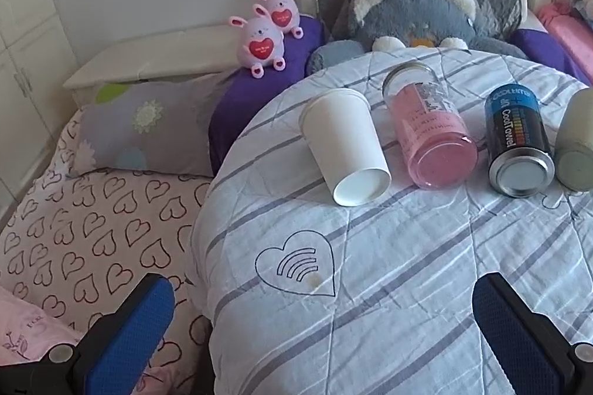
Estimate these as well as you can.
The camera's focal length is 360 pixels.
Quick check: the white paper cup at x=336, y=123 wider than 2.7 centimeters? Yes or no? yes
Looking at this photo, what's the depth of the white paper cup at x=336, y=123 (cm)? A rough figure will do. Depth: 31 centimeters.
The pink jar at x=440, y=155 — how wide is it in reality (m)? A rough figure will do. It measures about 0.06 meters.
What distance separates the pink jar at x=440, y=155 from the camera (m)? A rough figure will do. Roughly 0.30 meters from the viewpoint.
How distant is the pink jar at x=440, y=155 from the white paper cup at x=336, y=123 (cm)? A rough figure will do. roughly 9 centimeters
